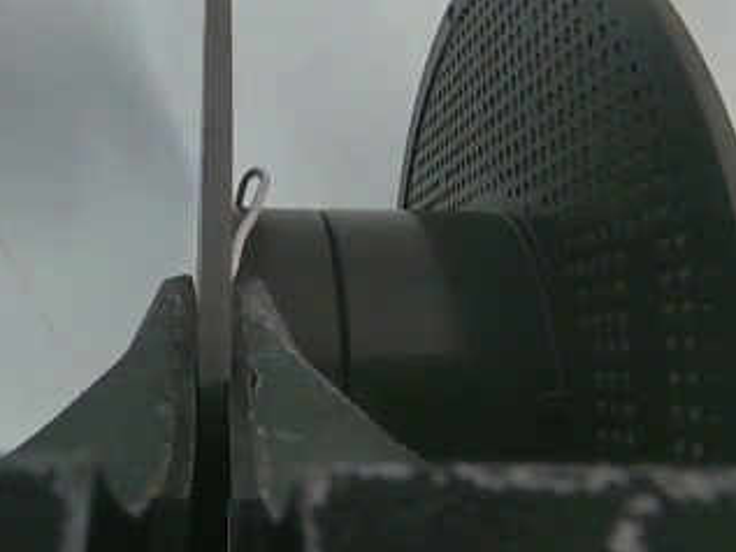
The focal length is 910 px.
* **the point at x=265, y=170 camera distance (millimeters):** 383
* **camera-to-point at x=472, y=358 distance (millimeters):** 172
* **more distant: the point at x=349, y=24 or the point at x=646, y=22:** point at x=349, y=24
